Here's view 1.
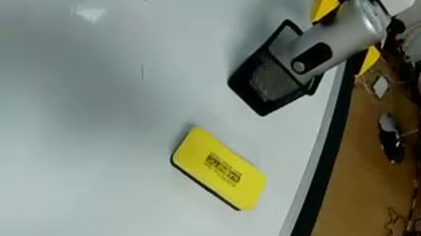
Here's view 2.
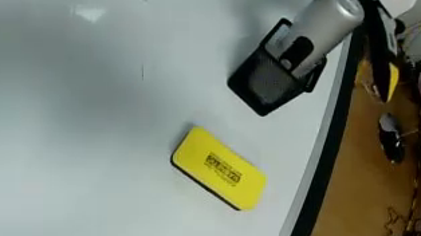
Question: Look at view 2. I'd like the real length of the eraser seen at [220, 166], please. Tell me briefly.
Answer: Approximately 11.4 cm.

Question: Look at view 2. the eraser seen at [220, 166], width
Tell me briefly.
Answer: Around 5.4 cm, I'd say.

